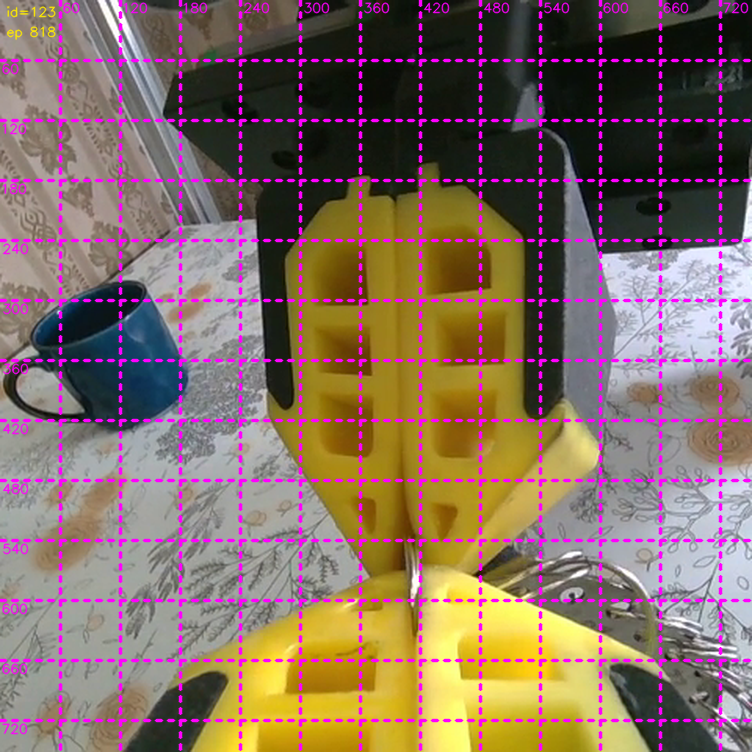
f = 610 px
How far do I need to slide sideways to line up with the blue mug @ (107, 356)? Left 8.4 inches
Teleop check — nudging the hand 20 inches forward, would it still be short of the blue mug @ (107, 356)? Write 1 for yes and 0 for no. 0
